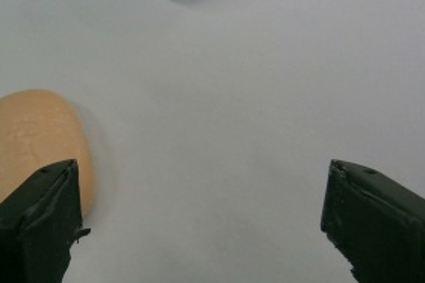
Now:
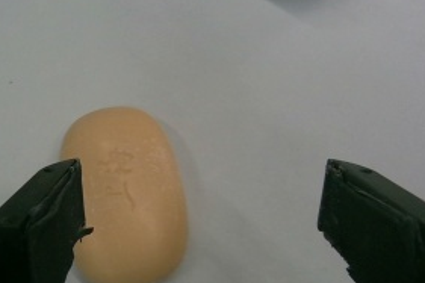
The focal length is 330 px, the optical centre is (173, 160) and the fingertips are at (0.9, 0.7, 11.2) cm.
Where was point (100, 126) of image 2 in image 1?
[14, 108]
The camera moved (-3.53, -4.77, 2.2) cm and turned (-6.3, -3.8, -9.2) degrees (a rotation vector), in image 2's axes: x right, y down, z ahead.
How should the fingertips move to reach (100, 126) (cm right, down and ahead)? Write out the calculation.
Same point in image 1: (14, 108)
Lens distortion: small
With the camera's turn undone = (14, 108) rotated by (6.3, 3.8, 9.2) degrees = (49, 49)
Shift in y = 49 - 126 = -77 px
Pixels from centre = 49 - 160 = -111 px
Depth = (focal length · move down - pixels from centre · move ahead) / shift = (330 · (-4.77) - (-111) · 2.2) / (-77) = (-1574.1 - (-244.2)) / (-77) = -1329.9 / (-77) = 17.3 cm
Right of the camera = (x - centre x) · depth / focal length = (100 - 173) · 17.3 / 330 = -3.8 cm
Down from the camera = (y - centre y) · depth / focal length = (126 - 160) · 17.3 / 330 = -1.8 cm
From the fingertips = (right, down, depth) - fingertips = (-3.8, -1.8, 17.3) - (0.9, 0.7, 11.2) = (-4.7, -2.5, 6.1) cm
Between the fingers? no
